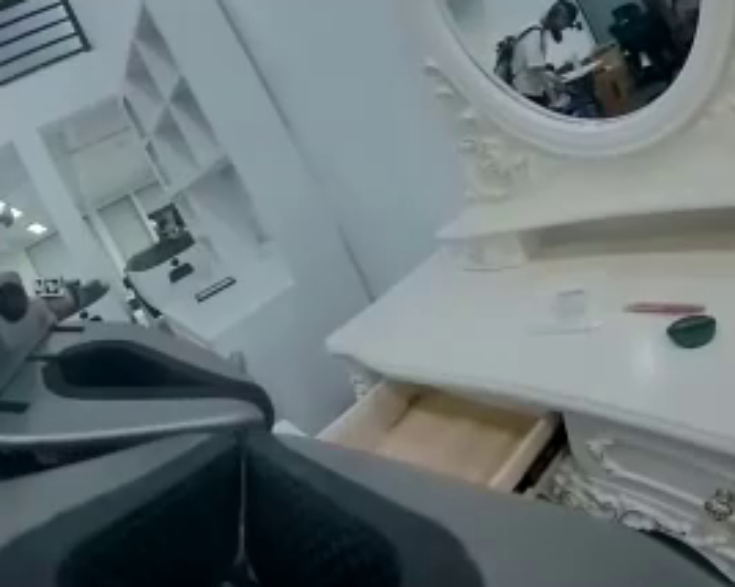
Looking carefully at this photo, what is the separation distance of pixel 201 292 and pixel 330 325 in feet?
2.519

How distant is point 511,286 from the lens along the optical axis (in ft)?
2.503

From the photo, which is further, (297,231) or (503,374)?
(297,231)

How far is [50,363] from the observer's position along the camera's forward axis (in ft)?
0.453

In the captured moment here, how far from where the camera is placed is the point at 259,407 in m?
0.149

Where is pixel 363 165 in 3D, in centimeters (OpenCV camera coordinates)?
(-0.3, -37.4, 120.8)

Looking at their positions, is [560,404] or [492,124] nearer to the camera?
[560,404]

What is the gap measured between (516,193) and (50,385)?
2.845 ft

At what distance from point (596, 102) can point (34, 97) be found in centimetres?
362.8

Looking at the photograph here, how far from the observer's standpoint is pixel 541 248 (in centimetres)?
82.3

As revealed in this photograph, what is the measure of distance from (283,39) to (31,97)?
2.765m

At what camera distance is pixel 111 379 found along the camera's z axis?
0.522 feet

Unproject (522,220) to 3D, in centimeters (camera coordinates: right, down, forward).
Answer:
(28.1, -12.3, 75.2)

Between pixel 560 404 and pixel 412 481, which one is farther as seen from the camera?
pixel 560 404

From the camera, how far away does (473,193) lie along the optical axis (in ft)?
3.000

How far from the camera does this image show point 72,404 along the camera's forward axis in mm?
123

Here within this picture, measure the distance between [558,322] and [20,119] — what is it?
3.638 m

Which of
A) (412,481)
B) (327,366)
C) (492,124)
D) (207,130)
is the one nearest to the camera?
(412,481)

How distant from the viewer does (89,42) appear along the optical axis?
8.494 feet

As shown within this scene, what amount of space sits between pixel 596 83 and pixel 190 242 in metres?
2.321

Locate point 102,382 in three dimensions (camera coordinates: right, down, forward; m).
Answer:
(-0.112, 0.043, 0.157)

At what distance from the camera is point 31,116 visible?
2340 millimetres

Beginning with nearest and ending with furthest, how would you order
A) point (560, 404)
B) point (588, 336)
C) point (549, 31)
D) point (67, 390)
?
point (67, 390) → point (560, 404) → point (588, 336) → point (549, 31)
